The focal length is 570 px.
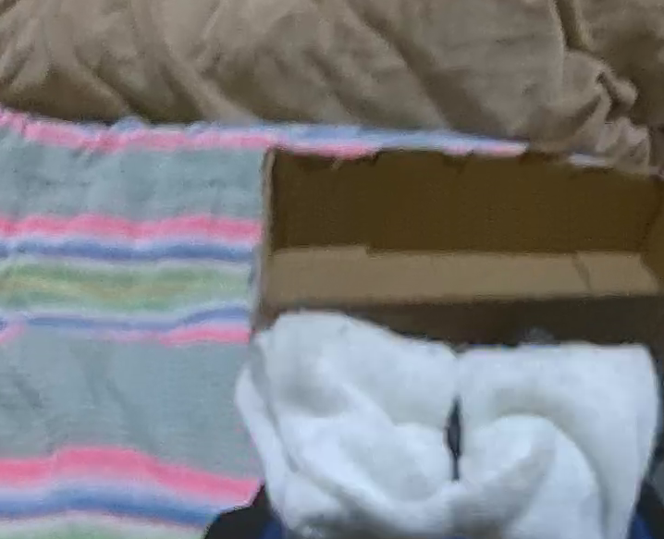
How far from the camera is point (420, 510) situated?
8.9 centimetres

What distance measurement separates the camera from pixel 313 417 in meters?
0.102

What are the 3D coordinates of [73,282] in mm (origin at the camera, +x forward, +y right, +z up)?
(320, -158, -5)

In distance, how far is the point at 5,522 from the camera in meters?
0.206

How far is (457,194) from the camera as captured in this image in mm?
323

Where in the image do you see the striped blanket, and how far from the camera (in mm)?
[23,389], 246 mm

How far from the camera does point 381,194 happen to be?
1.045 feet

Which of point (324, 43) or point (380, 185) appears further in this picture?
point (324, 43)

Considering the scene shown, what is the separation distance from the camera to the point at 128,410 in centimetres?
23.7

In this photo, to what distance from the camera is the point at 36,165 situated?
0.358 m

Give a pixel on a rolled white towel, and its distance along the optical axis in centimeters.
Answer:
(448, 445), 9.8 centimeters

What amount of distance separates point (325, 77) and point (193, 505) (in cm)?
33.8

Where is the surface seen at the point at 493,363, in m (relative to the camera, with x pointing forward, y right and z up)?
(0.103, 0.030, -0.018)

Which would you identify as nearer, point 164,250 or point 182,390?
point 182,390

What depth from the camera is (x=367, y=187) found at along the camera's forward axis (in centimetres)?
31.6

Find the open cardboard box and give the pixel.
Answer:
(504, 251)

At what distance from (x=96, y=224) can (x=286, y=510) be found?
0.294m

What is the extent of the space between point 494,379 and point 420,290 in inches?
8.58

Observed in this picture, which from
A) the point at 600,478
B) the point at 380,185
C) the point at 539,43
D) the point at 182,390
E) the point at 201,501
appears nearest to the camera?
the point at 600,478

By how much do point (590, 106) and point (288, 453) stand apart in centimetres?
42.7
